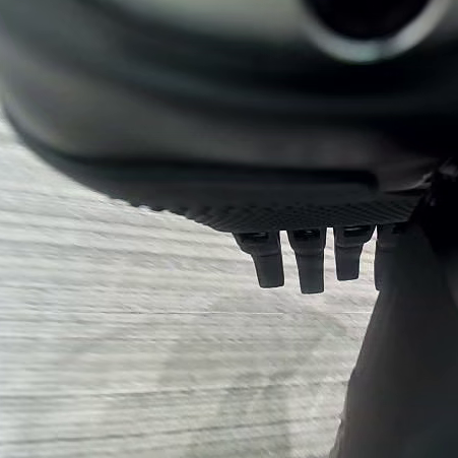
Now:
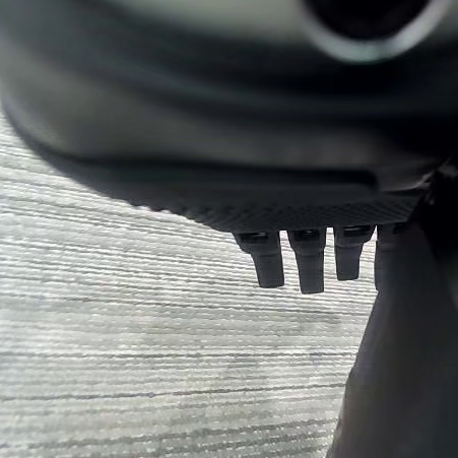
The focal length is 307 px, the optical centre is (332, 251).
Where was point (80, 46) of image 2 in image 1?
on the gripper
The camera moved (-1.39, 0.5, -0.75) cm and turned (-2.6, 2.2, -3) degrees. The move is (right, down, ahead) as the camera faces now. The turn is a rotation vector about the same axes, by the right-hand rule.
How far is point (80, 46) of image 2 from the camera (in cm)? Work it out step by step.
In image 1: it moves with the camera, so can't triangulate
Estimated depth ≈ 4.0 cm
